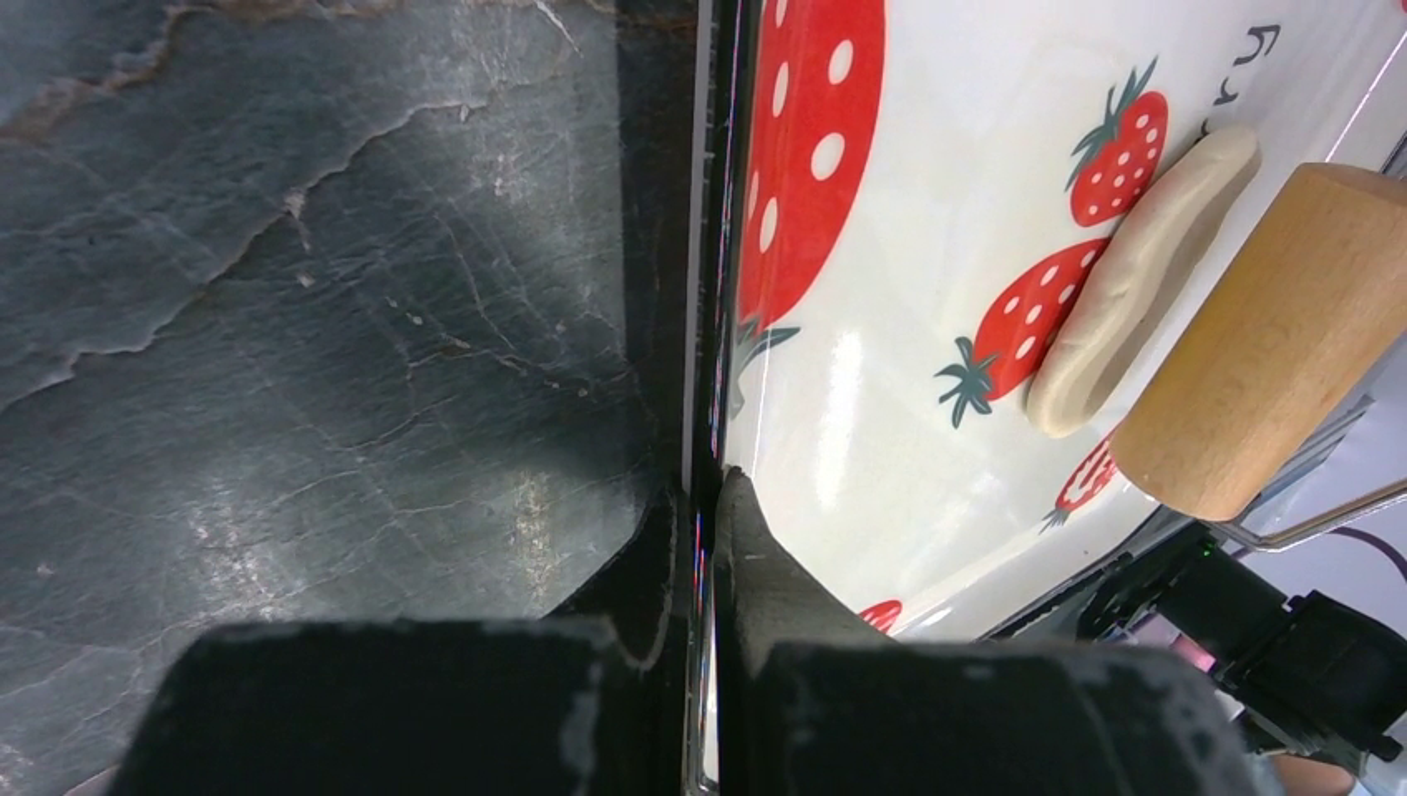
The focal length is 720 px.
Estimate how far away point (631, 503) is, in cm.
14.9
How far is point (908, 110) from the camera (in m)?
0.12
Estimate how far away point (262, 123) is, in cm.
7.7
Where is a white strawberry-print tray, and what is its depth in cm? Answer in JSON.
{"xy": [969, 128], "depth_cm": 13.4}
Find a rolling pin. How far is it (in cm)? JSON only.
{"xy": [1301, 315], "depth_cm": 17.4}
